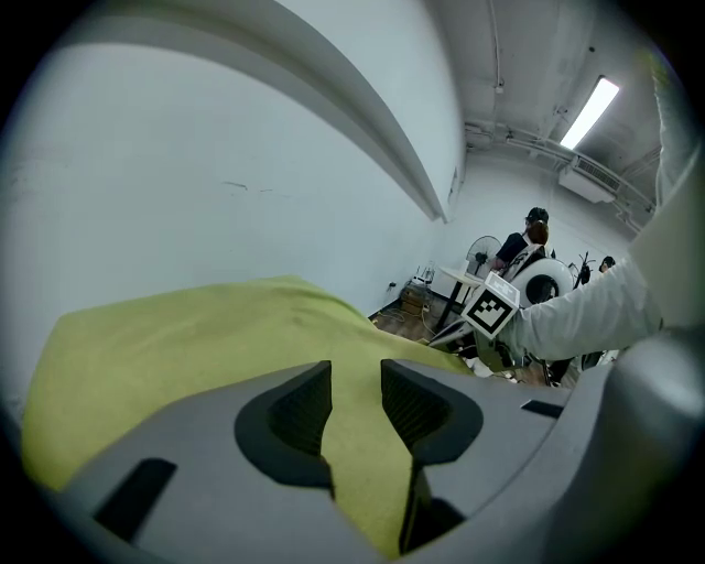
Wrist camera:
deeper of point (266, 160) and point (329, 242): point (329, 242)
depth to point (394, 155): 92.7 cm
far object point (355, 223) vs point (414, 252): point (414, 252)
point (394, 155) distance from point (413, 201): 62.3 cm
depth to point (257, 270): 56.1 cm
point (413, 201) depth (from camera): 146.5 cm
true distance point (257, 270) to point (266, 160): 37.9 cm
